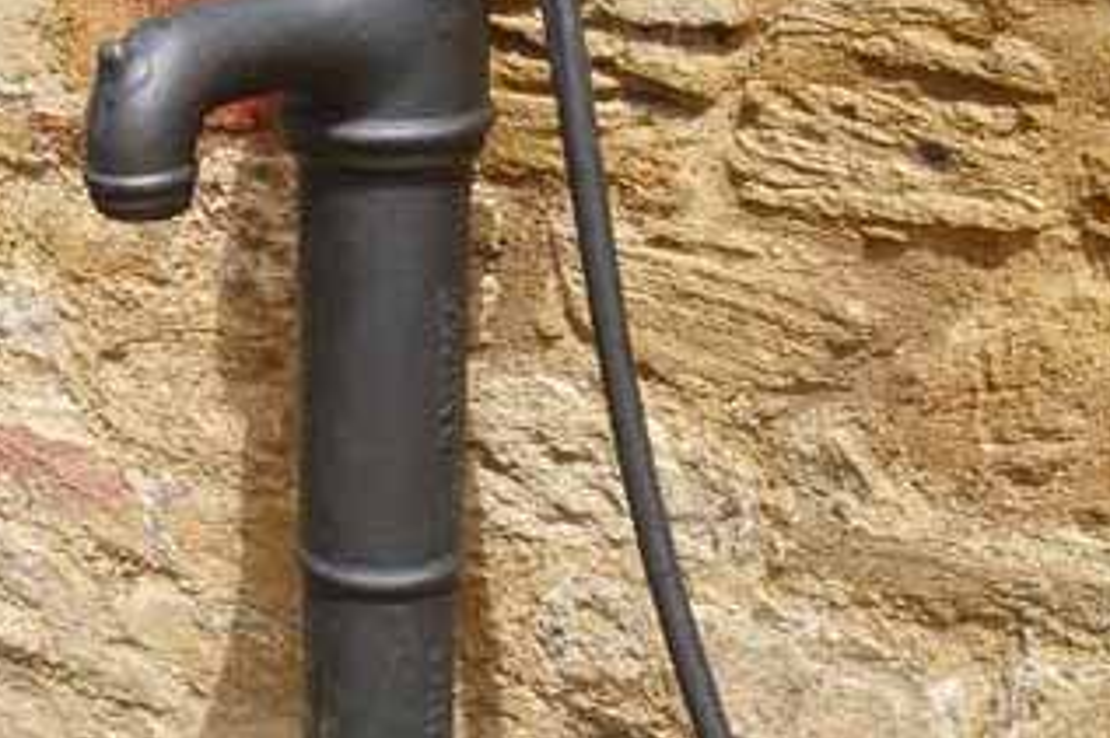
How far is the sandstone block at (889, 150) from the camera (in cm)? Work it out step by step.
Opposite edges: (729, 154), (1049, 162)
Actual span ≈ 28.9 cm
Apparent span = √((1049 - 729)² + (162 - 154)²) = 320 px
Focal length ≈ 2120 px
Depth = focal length · actual span / apparent span = 2120 · 28.9 / 320 = 191.5 cm
